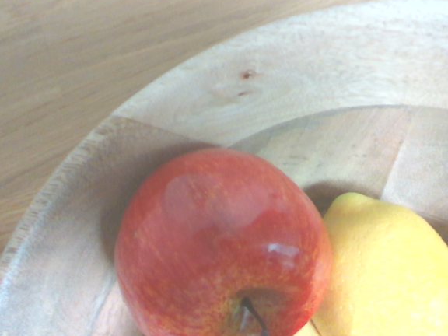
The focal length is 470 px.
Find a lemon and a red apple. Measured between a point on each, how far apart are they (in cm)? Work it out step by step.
Lemon: pixel (393, 306), depth: about 17.4 cm
Red apple: pixel (223, 250), depth: about 14.4 cm
Offset in the image plane: about 6.5 cm
Depth offset = 17.4 - 14.4 = 3.0 cm
Distance = sqrt(offset in the image plane^2 + depth offset^2) = sqrt(6.5^2 + 3.0^2) = 7.2 cm
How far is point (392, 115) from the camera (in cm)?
19.3
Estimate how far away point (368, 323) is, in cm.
17.4
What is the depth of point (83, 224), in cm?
17.7
